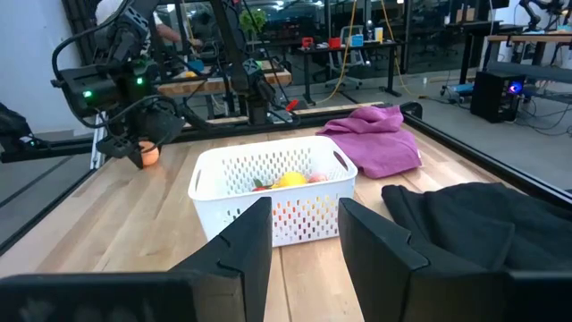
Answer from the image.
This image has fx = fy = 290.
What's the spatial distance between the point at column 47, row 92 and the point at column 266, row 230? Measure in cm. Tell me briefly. 428.7 cm
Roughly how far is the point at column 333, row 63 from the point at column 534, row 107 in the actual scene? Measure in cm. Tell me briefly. Just about 244.6 cm.
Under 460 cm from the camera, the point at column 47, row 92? yes
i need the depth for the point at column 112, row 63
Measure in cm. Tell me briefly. The camera is 46.1 cm from the point at column 112, row 63.
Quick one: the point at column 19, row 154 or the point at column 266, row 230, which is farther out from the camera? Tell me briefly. I think the point at column 19, row 154.
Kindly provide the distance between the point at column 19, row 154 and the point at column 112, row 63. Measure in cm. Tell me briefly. That's roughly 47.9 cm.
